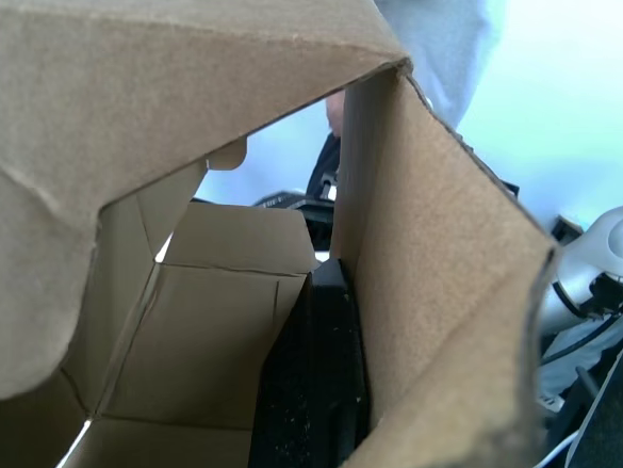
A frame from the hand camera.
How far does the camera sit from the spot at pixel column 477, row 376, in metres? Answer: 0.04
Tell me the distance from the camera to the spot at pixel column 342, row 324. Measure in metres. Answer: 0.07
Camera distance of the spot at pixel column 374, row 447, in metres? Answer: 0.05
Tell me how far into the scene the spot at pixel column 118, row 394 sits, measured from the camera. Measure in metres. Answer: 0.10
Tell me the distance between the spot at pixel column 374, row 447 and the spot at pixel column 477, row 376. Measure in metres. Answer: 0.02
